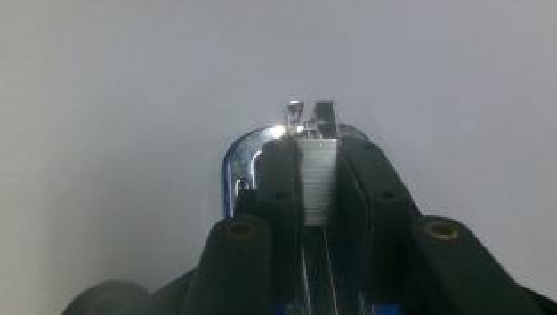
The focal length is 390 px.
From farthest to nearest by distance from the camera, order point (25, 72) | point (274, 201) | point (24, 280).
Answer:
point (25, 72)
point (24, 280)
point (274, 201)

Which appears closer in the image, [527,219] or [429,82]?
[527,219]

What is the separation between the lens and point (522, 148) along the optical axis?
156mm

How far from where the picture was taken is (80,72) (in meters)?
0.161

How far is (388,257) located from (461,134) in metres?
0.103

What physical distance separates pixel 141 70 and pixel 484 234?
5.92 inches

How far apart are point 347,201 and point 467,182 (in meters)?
0.088

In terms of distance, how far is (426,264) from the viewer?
0.061 metres

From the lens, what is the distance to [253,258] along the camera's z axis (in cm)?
6.2

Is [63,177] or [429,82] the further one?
[429,82]

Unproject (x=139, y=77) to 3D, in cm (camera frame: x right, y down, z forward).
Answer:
(-5.8, -3.4, 16.1)

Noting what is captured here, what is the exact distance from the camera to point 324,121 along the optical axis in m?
0.094

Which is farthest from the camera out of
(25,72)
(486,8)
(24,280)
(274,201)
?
(486,8)

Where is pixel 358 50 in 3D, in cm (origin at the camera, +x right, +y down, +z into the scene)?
(3.6, -4.8, 17.1)

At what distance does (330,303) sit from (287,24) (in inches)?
5.07

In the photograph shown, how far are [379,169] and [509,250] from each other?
9.1 centimetres

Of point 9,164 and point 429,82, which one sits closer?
point 9,164

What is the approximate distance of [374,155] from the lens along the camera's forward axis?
89 millimetres

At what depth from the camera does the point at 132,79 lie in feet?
0.527

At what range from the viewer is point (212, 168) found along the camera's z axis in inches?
5.81

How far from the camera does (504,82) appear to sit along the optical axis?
168mm

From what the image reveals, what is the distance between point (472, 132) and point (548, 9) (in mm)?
85

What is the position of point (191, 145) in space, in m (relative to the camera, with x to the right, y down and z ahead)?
(-0.034, -0.005, 0.151)
